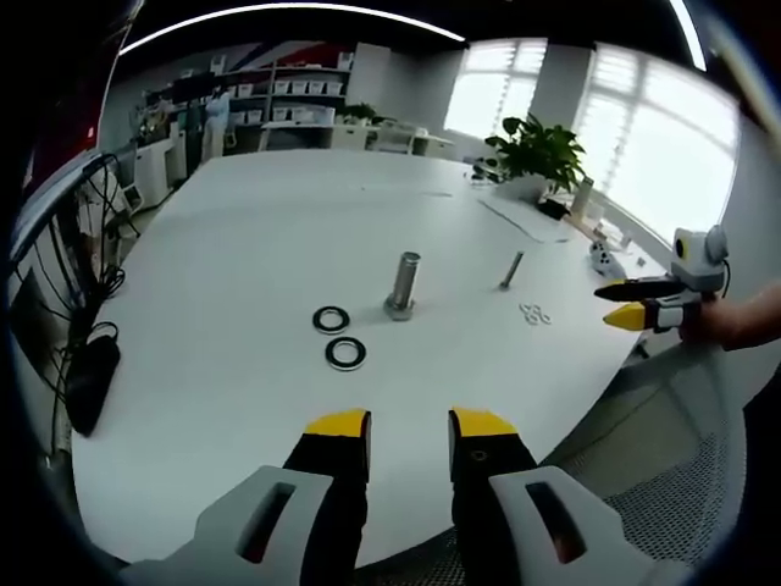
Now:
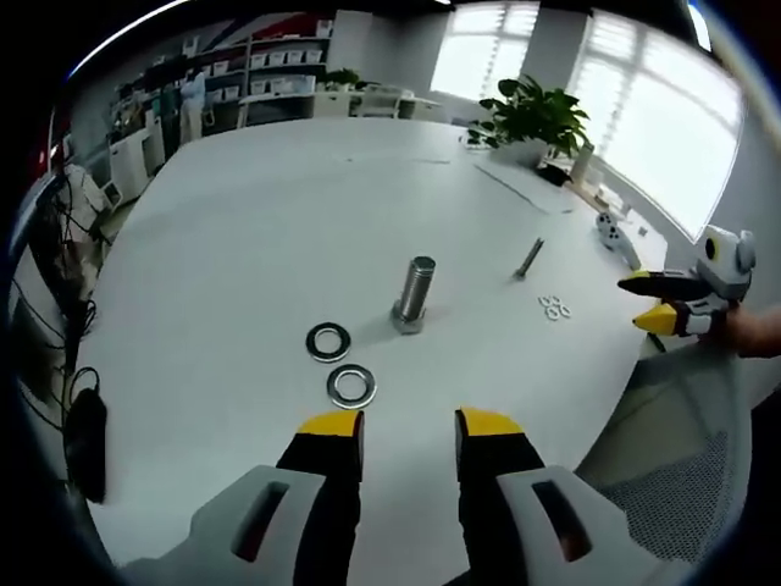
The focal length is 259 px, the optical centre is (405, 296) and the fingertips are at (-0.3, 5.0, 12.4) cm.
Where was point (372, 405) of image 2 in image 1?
[363, 369]
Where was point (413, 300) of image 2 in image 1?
[403, 289]
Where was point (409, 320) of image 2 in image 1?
[400, 308]
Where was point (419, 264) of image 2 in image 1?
[408, 257]
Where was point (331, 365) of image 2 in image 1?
[331, 336]
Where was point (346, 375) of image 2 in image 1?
[343, 345]
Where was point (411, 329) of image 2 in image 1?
[402, 316]
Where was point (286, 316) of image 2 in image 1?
[297, 299]
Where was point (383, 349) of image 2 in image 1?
[377, 330]
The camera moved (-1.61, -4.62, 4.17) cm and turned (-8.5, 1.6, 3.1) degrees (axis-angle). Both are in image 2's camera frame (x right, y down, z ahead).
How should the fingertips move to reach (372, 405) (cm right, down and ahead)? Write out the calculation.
Match in image 1: (363, 369)
Lens distortion: small
Without the rotation = (363, 369) rotated by (8.5, -1.6, -3.1) degrees = (360, 331)
Shift in y = 331 − 405 = -74 px
Pixels from centre = 331 − 296 = 35 px
Depth = (focal length × move down − pixels from centre × move ahead) ÷ shift = (259 × (-4.62) − 35 × 4.17) ÷ (-74) = (-1196.58 − 145.95) ÷ (-74) = -1342.53 ÷ (-74) = 18.1 cm
Right of the camera ≈ -2.5 cm
Down from the camera ≈ 8.2 cm
From the fingertips = (right, down, depth) − fingertips = (-2.5, 8.2, 18.1) − (-0.3, 5.0, 12.4) = (-2.2, 3.2, 5.7) cm
Between the fingers? no
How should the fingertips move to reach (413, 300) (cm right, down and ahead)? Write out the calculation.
Match in image 1: (403, 289)
Lens distortion: small
Without the rotation = (403, 289) rotated by (8.5, -1.6, -3.1) degrees = (394, 250)
Shift in y = 250 − 300 = -50 px
Pixels from centre = 250 − 296 = -46 px
Depth = (focal length × move down − pixels from centre × move ahead) ÷ shift = (259 × (-4.62) − (-46) × 4.17) ÷ (-50) = (-1196.58 − (-191.82)) ÷ (-50) = -1004.76 ÷ (-50) = 20.1 cm
Right of the camera = (x − centre x) × depth ÷ focal length = (413 − 405) × 20.1 ÷ 259 = 0.6 cm
Down from the camera = (y − centre y) × depth ÷ focal length = (300 − 296) × 20.1 ÷ 259 = 0.3 cm
From the fingertips = (right, down, depth) − fingertips = (0.6, 0.3, 20.1) − (-0.3, 5.0, 12.4) = (0.9, -4.7, 7.7) cm
Between the fingers? no
